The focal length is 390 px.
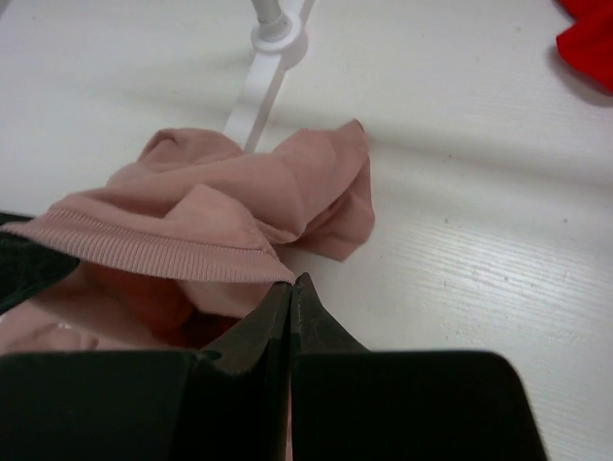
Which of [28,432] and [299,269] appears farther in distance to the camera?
[299,269]

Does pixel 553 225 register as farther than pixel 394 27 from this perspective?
No

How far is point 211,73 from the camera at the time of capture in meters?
0.45

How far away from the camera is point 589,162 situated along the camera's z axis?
0.30 metres

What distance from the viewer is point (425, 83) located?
365 millimetres

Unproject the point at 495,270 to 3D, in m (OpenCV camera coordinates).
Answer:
(0.147, 0.031, 0.296)

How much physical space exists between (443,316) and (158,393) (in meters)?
0.29

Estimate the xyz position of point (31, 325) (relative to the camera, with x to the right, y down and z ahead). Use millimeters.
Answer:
(-244, 84, 337)

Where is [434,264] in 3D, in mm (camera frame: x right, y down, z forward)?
(104, 27, 310)

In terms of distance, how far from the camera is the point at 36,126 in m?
0.50

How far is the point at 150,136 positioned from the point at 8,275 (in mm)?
356

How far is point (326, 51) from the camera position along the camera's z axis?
40.9 cm

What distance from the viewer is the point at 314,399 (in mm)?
31

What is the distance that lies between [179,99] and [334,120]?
0.19 metres

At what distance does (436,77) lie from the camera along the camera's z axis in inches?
14.33

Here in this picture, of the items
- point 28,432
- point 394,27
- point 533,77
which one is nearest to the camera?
point 28,432

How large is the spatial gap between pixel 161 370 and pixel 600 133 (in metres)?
0.38

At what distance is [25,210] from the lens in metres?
0.46

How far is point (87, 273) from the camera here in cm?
15.0

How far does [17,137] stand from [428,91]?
20.47 inches

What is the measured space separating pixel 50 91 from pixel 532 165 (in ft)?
1.93

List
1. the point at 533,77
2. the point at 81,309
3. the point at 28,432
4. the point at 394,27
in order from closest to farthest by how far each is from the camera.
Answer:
1. the point at 28,432
2. the point at 81,309
3. the point at 533,77
4. the point at 394,27

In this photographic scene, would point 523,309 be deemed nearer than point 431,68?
Yes
